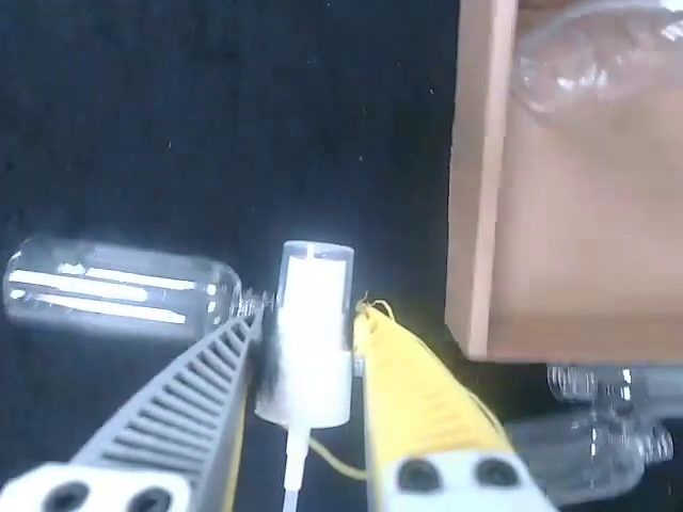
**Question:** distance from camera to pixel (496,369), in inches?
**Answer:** The camera sees pixel (496,369) at a depth of 9.9 inches.

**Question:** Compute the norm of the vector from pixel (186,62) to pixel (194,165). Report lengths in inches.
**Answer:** Straight-line distance, pixel (186,62) to pixel (194,165): 1.9 inches.

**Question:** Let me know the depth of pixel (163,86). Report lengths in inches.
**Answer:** The scene depth at pixel (163,86) is 9.1 inches.

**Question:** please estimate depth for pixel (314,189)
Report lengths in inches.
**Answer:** The distance between the lens and pixel (314,189) is 9.4 inches.

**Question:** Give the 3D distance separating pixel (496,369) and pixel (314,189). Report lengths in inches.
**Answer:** The straight-line distance between pixel (496,369) and pixel (314,189) is 5.2 inches.

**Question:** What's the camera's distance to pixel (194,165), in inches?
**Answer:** The distance between the lens and pixel (194,165) is 9.3 inches.

